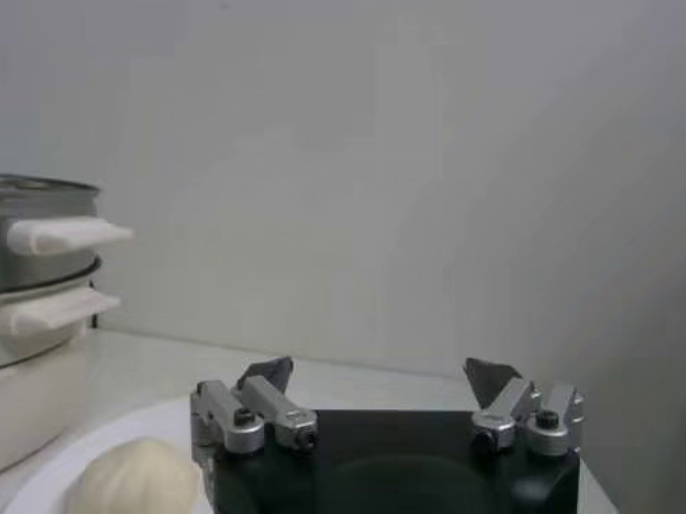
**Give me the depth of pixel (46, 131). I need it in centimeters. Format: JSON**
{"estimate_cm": 66.4}

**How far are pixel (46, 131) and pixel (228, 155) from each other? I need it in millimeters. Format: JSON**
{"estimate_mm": 274}

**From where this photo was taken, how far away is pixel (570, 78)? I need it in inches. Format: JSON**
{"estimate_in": 20.9}

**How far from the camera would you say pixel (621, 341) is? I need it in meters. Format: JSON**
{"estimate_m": 0.563}

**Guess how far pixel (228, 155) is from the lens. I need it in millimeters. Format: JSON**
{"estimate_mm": 625}

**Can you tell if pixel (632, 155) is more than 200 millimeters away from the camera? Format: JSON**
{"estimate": true}

